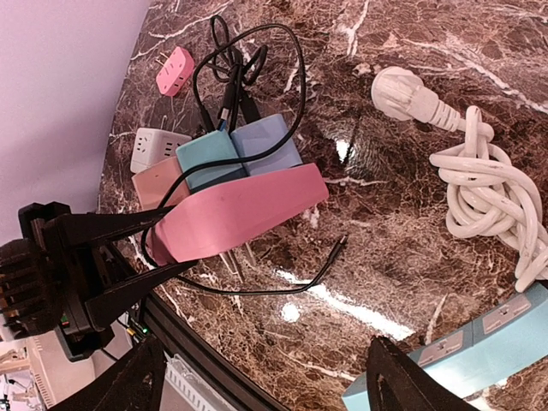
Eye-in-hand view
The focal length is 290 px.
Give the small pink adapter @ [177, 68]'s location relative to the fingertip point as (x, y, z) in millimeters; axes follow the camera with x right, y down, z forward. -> (-121, -240, 266)
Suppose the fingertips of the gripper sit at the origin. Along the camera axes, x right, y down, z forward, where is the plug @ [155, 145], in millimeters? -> (-125, -121, 217)
